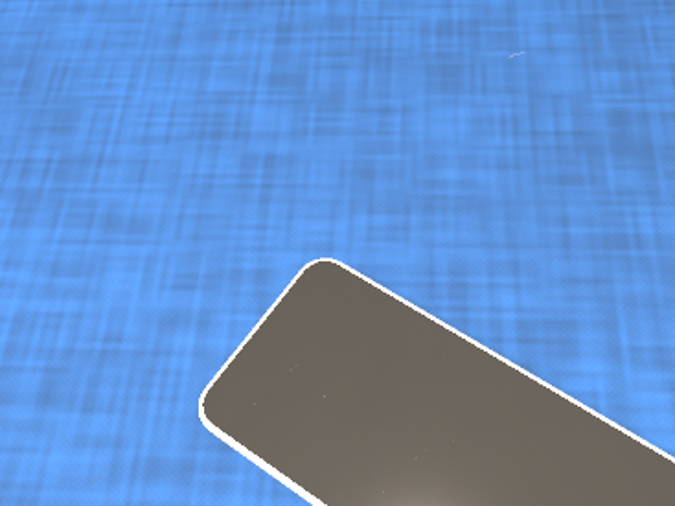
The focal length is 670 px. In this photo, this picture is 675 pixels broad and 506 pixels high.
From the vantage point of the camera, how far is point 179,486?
223 millimetres

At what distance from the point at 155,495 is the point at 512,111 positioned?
0.205m

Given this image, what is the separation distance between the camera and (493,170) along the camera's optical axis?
273 millimetres

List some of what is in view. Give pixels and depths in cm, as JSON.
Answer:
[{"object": "phone", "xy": [464, 470], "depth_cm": 20.7}]

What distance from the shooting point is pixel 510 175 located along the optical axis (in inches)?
10.66

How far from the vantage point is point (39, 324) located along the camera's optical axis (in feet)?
0.849

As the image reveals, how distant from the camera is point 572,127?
279 mm

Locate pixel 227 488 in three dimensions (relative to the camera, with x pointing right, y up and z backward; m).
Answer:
(-0.037, -0.079, -0.221)

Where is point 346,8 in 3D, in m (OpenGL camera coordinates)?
(0.005, 0.113, -0.326)

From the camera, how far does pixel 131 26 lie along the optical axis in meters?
0.333

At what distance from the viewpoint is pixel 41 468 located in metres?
0.231

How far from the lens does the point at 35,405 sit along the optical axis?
0.796ft

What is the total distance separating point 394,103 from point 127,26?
0.134 m
